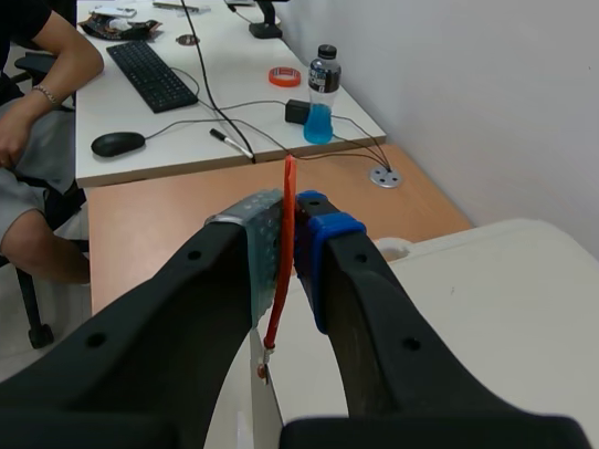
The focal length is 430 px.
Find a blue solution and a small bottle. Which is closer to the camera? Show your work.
Blue solution: at (317, 128), depth ≈ 101.2 cm
Small bottle: at (324, 72), depth ≈ 90.7 cm
Compare the depths: 90.7 < 101.2
Answer: small bottle
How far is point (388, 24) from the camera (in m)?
1.02
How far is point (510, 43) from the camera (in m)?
0.72
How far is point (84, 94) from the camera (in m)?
1.06
